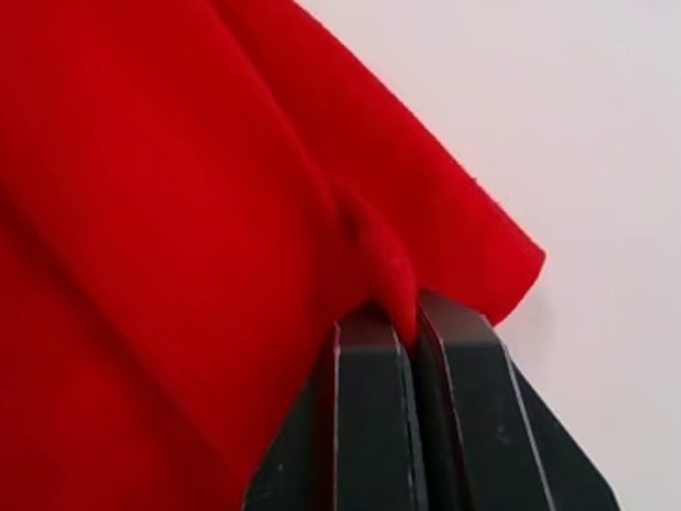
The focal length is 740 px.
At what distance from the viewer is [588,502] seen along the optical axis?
60 millimetres

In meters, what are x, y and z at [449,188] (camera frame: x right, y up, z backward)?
(0.017, 0.010, -0.114)

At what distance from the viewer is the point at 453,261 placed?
109mm

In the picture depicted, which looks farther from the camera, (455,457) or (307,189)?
(307,189)

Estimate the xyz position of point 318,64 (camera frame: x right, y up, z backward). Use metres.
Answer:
(-0.004, 0.032, -0.121)

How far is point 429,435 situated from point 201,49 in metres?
0.077

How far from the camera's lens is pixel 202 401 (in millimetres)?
96

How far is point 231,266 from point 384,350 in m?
0.037

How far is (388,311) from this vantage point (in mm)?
84

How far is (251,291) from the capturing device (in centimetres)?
10.2

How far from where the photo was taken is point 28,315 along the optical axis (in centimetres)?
9.9

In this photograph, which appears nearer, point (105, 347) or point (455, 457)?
point (455, 457)

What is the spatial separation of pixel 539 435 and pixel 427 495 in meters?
0.011

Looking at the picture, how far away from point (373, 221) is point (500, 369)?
3.7 cm

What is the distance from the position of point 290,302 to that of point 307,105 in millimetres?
35

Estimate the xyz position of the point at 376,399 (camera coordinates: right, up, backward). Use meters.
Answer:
(0.003, -0.013, -0.067)

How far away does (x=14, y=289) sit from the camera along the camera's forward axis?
0.100m

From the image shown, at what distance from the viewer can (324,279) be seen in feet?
0.332

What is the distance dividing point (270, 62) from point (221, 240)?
3.4 centimetres

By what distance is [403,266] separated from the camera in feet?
0.304

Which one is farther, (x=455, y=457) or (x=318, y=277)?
(x=318, y=277)
